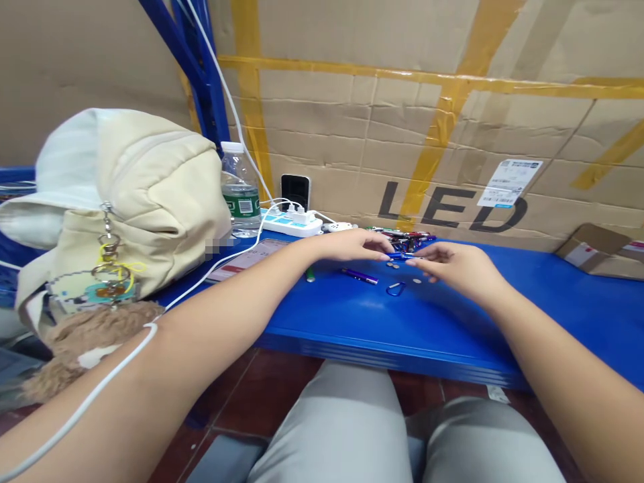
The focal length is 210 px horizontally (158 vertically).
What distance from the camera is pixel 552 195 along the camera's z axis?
398 mm

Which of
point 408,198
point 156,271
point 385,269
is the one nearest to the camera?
point 156,271

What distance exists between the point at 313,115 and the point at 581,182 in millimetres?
568

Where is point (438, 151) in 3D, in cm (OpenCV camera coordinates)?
(23.9, -24.4, 40.7)

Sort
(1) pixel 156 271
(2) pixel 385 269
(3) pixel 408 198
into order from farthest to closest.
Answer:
1. (3) pixel 408 198
2. (2) pixel 385 269
3. (1) pixel 156 271

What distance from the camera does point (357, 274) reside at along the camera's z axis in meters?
0.34

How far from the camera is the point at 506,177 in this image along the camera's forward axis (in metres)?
0.40

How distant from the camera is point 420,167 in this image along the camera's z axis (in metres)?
0.44

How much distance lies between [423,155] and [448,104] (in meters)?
0.11

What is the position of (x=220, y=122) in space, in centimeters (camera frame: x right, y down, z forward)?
(-19.9, -31.5, 45.4)

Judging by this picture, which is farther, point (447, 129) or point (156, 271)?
point (447, 129)

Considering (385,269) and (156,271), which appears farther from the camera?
(385,269)

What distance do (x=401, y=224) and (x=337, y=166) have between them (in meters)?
0.24

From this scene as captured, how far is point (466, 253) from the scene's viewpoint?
24.2 cm

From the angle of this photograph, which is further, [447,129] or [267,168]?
[267,168]

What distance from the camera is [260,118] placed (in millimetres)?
448

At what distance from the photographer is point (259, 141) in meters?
0.48

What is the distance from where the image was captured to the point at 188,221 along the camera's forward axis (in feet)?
0.69

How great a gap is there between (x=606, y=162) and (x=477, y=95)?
30.0 cm

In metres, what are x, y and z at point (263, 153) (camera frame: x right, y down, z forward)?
(-0.128, -0.263, 0.499)

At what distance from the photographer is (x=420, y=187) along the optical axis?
1.525ft

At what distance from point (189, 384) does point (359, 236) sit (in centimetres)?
26.3

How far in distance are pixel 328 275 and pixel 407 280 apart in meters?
0.13
